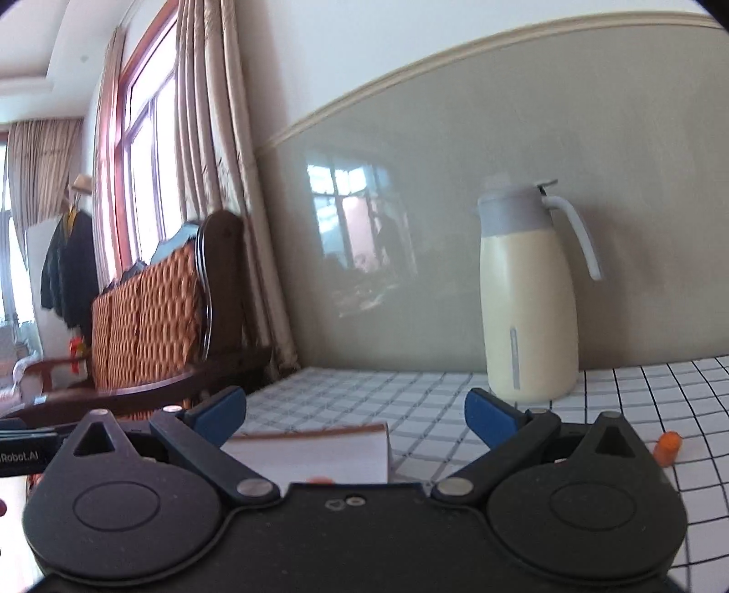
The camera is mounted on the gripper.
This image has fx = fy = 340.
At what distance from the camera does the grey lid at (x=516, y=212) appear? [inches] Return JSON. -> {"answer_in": 14.3}
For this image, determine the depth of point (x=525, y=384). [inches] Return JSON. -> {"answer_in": 14.9}
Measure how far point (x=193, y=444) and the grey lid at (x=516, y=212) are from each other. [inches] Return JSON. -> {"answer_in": 15.7}
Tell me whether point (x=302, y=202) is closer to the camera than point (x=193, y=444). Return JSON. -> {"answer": false}
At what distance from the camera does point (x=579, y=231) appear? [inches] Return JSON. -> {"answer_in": 13.0}
